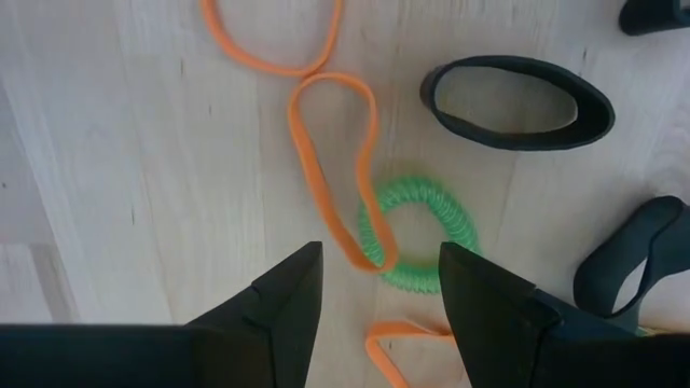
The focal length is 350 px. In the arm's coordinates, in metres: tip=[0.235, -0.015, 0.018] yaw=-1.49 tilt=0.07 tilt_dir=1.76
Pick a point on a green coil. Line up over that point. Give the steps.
Green coil: at (411, 276)
Going straight down, the gripper lands at: (379, 224)
Error right in the image ≈ 0.014 m
Error up in the image ≈ -0.024 m
Image right, in the arm's axes = (cos(yaw), sin(yaw)) = (cos(-1.49), sin(-1.49)) = (0.081, -0.997)
Image up, in the arm's axes = (-sin(yaw), cos(yaw)) = (0.997, 0.081)
Move = error right × image right + error up × image up = 0.014 × (0.081, -0.997) + (-0.024) × (0.997, 0.081) = (-0.023, -0.016) m
Target = tip + move = (0.235, -0.015) + (-0.023, -0.016) = (0.212, -0.031) m
Length of the move = √((-0.023)² + (-0.016)²) = 0.028 m
Already lined up (within 0.02 m)? 0.028 ≥ 0.02, so no
